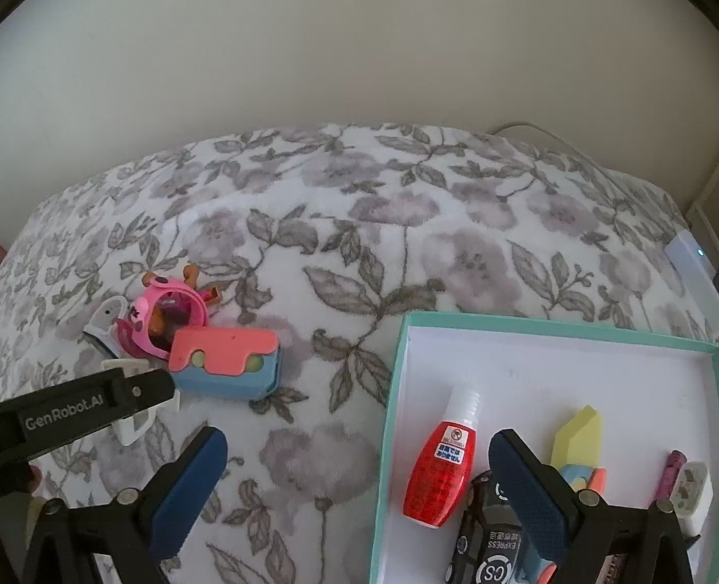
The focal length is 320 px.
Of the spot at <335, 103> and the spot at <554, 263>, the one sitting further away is the spot at <335, 103>.
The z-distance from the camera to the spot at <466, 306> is 20.1 cm.
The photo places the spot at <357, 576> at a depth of 11.6 cm.
